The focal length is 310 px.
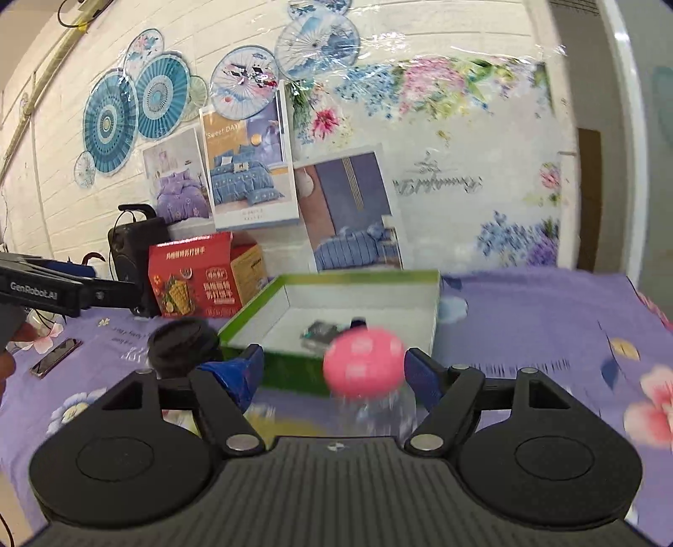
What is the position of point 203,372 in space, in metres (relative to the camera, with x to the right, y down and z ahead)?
(-0.045, 0.033, 0.096)

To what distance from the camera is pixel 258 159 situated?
570 mm

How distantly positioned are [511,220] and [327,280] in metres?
0.339

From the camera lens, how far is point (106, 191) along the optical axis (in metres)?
0.731

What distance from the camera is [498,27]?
1.209 feet

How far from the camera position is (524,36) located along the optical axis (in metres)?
0.357

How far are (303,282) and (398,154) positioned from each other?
0.904 ft

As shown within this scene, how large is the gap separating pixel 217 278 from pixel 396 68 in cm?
49.6

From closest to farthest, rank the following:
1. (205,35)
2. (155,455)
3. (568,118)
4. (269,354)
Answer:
1. (155,455)
2. (269,354)
3. (568,118)
4. (205,35)

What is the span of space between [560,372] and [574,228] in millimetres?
306

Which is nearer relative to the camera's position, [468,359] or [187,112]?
[468,359]

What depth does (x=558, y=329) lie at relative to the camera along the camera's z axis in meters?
0.357

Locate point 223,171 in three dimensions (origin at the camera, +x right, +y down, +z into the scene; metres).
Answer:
(-0.238, -0.214, 0.602)

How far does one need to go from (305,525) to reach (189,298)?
63.2cm

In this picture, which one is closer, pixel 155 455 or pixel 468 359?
pixel 155 455

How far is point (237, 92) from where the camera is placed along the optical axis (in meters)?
0.538

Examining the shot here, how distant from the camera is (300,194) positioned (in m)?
0.575

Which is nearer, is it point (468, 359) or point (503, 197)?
point (468, 359)

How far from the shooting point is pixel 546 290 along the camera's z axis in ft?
1.438

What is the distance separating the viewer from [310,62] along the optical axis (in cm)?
48.5

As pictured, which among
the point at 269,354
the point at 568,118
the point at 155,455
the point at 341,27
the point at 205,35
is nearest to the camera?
the point at 155,455

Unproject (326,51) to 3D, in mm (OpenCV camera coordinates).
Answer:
(-20, -409, 471)

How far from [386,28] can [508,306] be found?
0.521 metres
